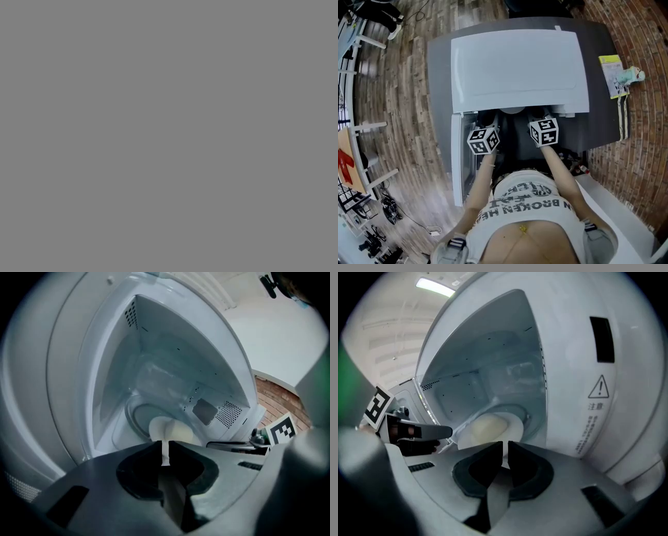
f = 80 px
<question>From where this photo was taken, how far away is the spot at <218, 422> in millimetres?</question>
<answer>210 millimeters</answer>
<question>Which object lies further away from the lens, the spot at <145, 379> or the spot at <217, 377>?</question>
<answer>the spot at <145, 379></answer>
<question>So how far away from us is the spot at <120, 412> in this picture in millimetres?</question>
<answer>180 millimeters</answer>
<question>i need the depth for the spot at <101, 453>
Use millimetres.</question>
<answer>84 millimeters</answer>
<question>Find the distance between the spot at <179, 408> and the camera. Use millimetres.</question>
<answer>390 millimeters</answer>
